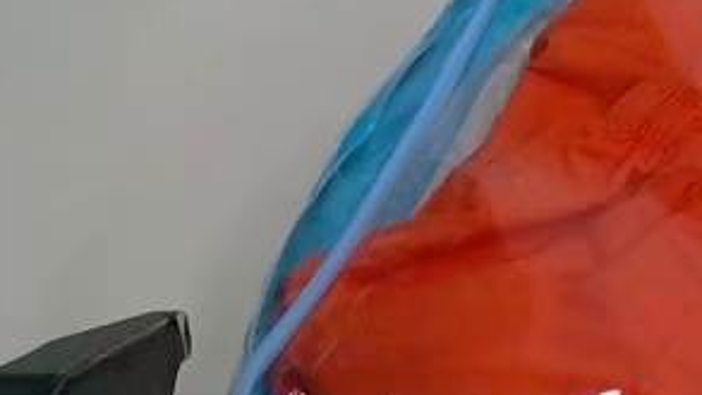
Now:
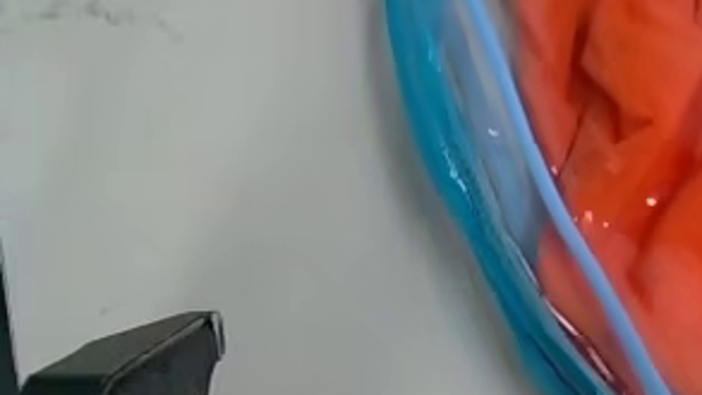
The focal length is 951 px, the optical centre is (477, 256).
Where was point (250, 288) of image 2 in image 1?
out of view
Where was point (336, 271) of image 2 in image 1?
out of view
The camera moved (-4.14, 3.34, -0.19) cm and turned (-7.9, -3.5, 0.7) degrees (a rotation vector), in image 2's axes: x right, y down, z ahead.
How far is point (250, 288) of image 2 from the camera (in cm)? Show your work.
In image 1: out of view, so can't triangulate
Estimated depth ≈ 21.6 cm
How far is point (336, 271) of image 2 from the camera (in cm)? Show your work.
In image 1: out of view, so can't triangulate
Estimated depth ≈ 21.9 cm
